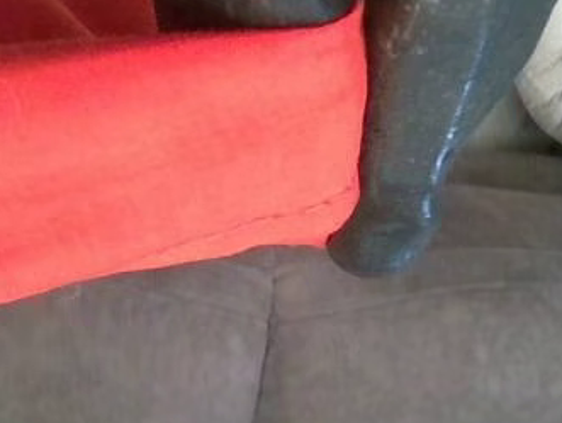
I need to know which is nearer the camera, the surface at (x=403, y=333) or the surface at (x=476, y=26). That would be the surface at (x=476, y=26).
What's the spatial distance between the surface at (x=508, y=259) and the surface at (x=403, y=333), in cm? Around 13.8 cm.
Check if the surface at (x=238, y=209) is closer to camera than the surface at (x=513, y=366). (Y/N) Y.
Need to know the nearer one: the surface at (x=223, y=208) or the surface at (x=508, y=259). Should be the surface at (x=223, y=208).
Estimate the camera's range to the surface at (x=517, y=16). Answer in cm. 6.5 cm or so.
